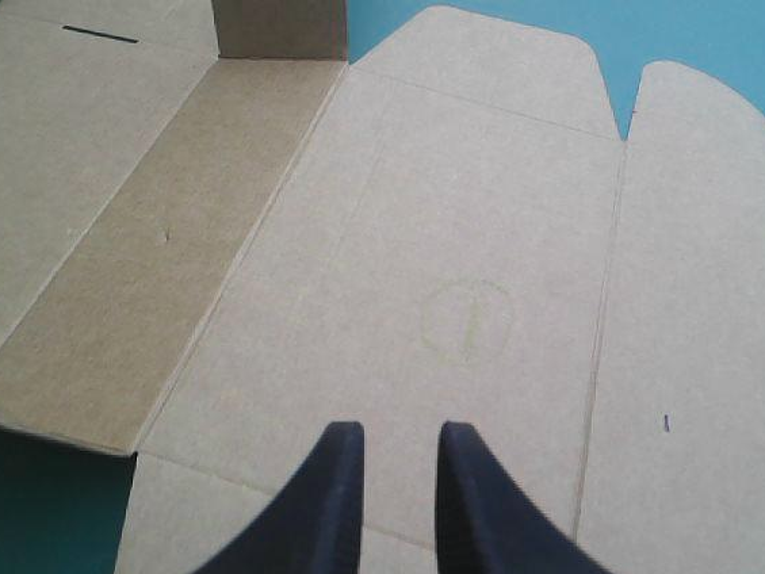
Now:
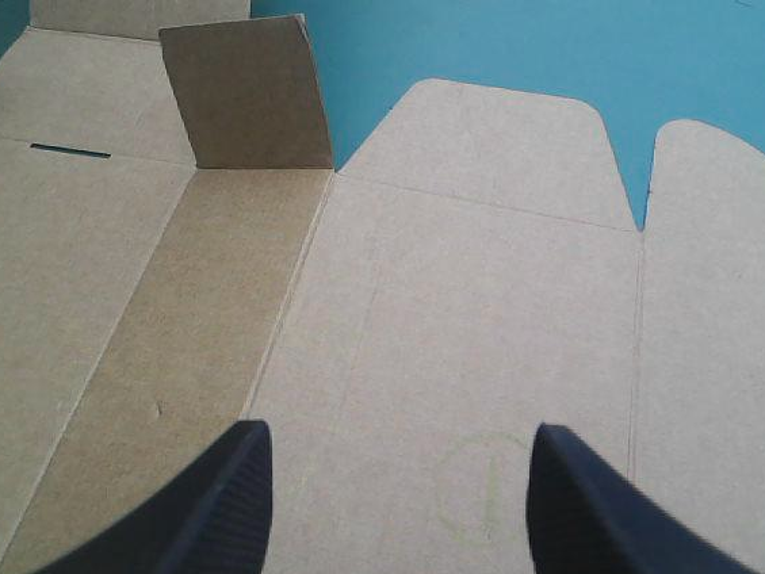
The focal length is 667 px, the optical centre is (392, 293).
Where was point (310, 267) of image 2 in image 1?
[319, 140]
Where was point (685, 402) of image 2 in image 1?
[654, 271]
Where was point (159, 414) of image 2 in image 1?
[166, 241]
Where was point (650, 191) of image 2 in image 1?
[634, 111]
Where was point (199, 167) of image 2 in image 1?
[221, 56]
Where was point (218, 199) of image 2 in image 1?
[237, 82]
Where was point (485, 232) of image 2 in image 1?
[483, 128]
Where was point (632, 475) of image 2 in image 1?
[602, 322]
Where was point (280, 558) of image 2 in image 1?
[272, 359]
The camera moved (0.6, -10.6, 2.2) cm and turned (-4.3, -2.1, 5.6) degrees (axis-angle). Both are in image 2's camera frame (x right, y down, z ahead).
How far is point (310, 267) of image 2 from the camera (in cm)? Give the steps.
Match in image 1: (319, 140)
Lens distortion: small
Corrected for the turn = (319, 140) rotated by (4.3, 2.1, -5.6) degrees = (325, 94)
Shift in y = 94 − 267 = -173 px
Pixels from centre = 94 − 293 = -199 px
Depth = (focal length × move down − pixels from centre × move ahead) ÷ shift = (667 × (-10.6) − (-199) × 2.2) ÷ (-173) = (-7070.2 − (-437.8)) ÷ (-173) = -6632.4 ÷ (-173) = 38.3 cm
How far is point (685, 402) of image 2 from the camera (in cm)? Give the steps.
Match in image 1: (654, 271)
Lens distortion: small
Corrected for the turn = (654, 271) rotated by (4.3, 2.1, -5.6) degrees = (679, 193)
Shift in y = 193 − 402 = -209 px
Pixels from centre = 193 − 293 = -100 px
Depth = (focal length × move down − pixels from centre × move ahead) ÷ shift = (667 × (-10.6) − (-100) × 2.2) ÷ (-209) = (-7070.2 − (-220)) ÷ (-209) = -6850.2 ÷ (-209) = 32.8 cm
